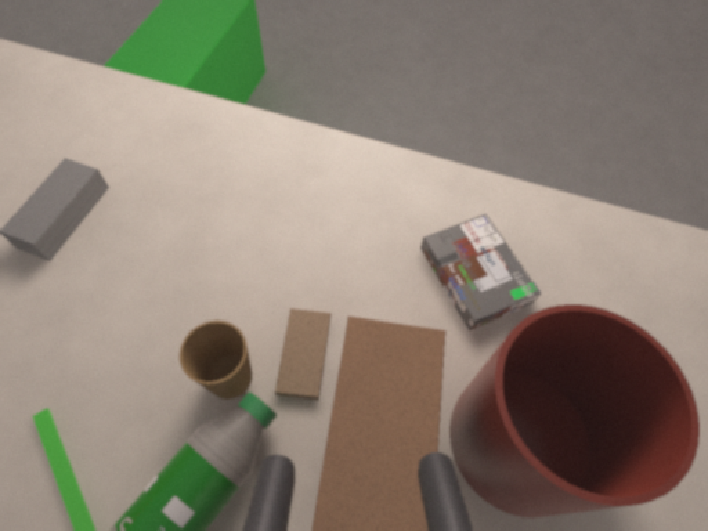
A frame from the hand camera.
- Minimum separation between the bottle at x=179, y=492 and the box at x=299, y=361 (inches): 0.6
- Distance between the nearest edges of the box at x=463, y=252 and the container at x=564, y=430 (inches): 1.7
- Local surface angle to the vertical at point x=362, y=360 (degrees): 90
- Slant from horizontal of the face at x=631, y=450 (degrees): 90
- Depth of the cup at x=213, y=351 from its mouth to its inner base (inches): 2.4
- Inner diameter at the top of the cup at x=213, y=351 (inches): 1.8
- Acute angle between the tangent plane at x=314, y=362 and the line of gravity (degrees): 89
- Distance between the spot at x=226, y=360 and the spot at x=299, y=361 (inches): 2.5
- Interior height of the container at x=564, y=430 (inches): 5.2
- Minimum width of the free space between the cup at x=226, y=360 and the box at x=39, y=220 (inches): 7.8
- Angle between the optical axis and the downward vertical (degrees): 30
